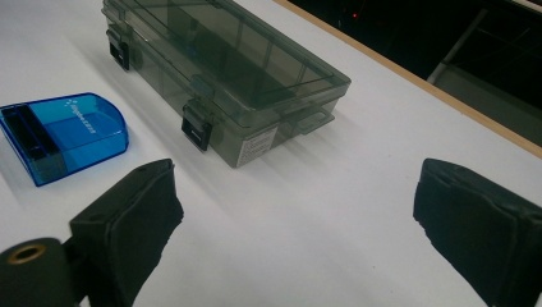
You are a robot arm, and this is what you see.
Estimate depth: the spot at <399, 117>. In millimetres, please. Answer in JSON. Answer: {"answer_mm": 330}
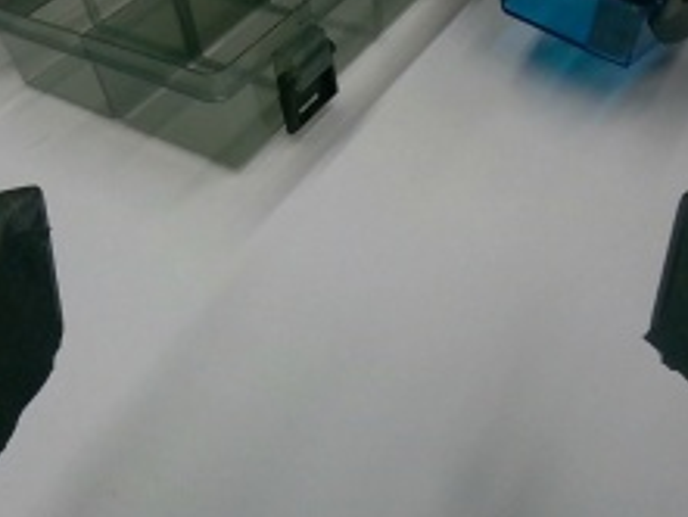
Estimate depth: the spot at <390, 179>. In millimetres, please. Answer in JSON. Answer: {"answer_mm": 233}
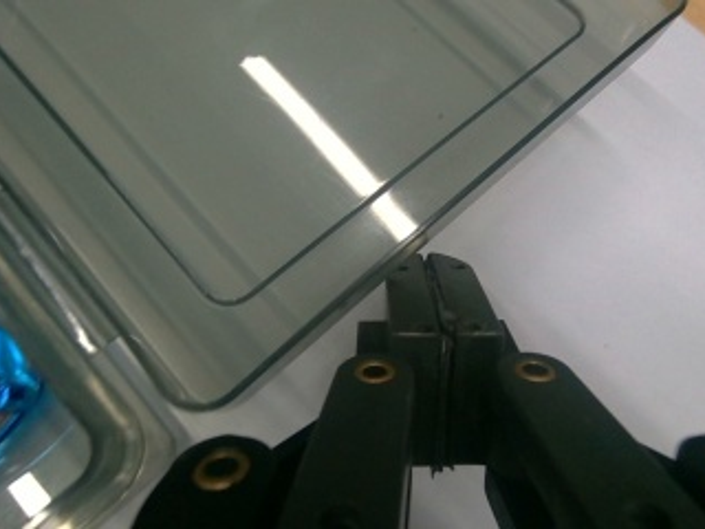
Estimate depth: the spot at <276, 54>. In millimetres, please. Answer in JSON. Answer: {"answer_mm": 135}
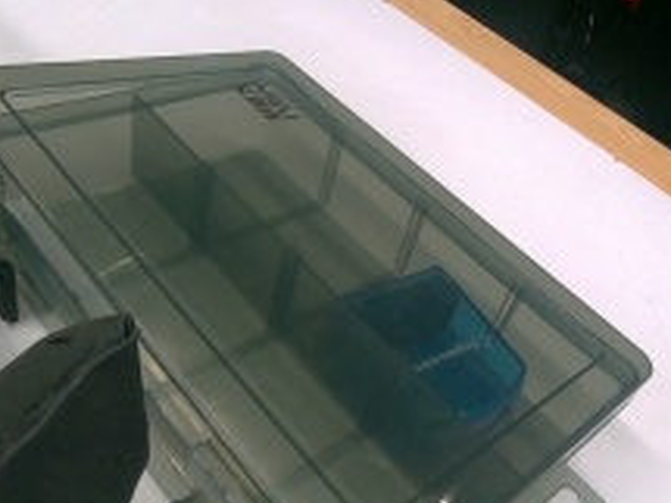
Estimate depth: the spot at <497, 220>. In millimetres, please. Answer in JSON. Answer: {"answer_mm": 326}
